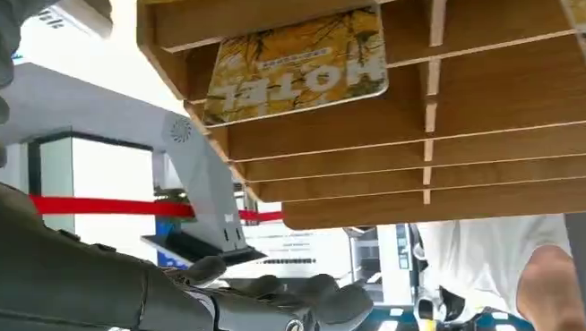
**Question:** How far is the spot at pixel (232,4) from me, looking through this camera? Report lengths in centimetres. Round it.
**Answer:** 13 cm

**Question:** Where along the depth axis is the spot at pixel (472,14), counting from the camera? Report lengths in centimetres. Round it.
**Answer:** 14 cm

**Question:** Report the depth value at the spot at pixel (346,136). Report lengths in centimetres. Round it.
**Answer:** 19 cm

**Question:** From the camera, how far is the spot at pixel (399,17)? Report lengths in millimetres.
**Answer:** 146 mm

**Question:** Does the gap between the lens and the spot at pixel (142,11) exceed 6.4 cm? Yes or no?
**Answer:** Yes

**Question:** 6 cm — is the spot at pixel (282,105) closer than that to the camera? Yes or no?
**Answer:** No

